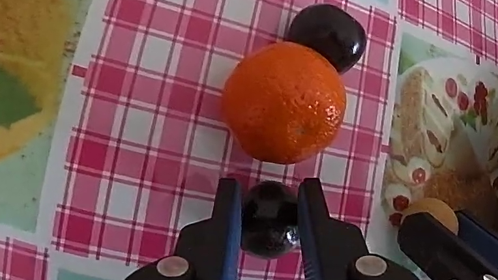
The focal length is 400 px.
> Does the orange at (283, 95) have a width below 2 cm?
no
> Considering only the image's vertical axis, to reach the dark plum at (322, 27), which way does the orange at (283, 95) need to move?
up
